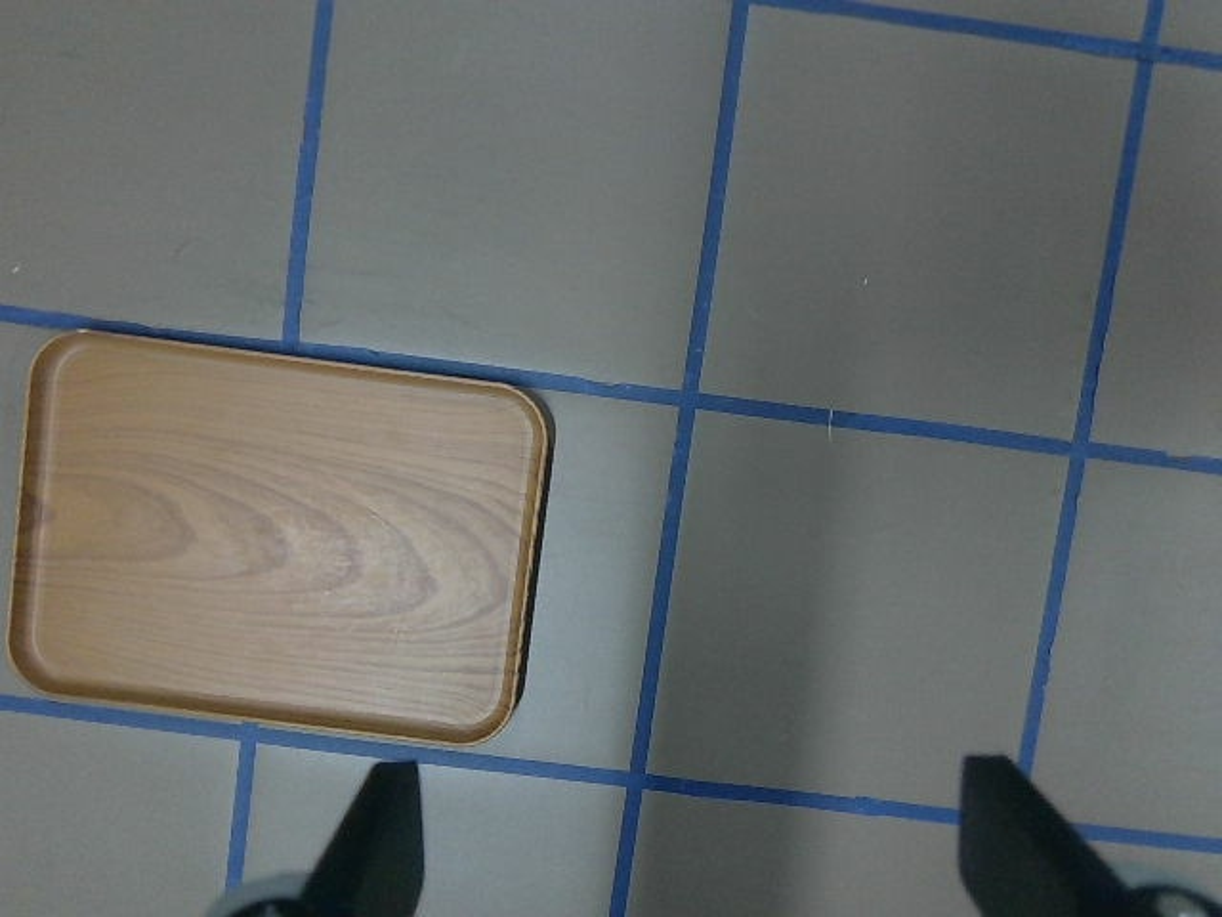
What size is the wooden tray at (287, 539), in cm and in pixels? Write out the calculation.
Actual size ≈ 31.2 cm
Edge pixels: (21, 506), (532, 570)
Size in the image = √((532 - 21)² + (570 - 506)²) = 515 px
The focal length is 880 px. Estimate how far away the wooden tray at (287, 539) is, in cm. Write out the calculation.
Depth = focal length · actual size / size in the image = 880 · 31.2 / 515 = 53.3 cm
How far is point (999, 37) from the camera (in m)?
0.525
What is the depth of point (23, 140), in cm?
52.1
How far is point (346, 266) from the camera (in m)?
0.529
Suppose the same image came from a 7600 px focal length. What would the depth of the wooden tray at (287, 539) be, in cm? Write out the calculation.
Depth = focal length · actual size / size in the image = 7600 · 31.2 / 515 = 460.4 cm
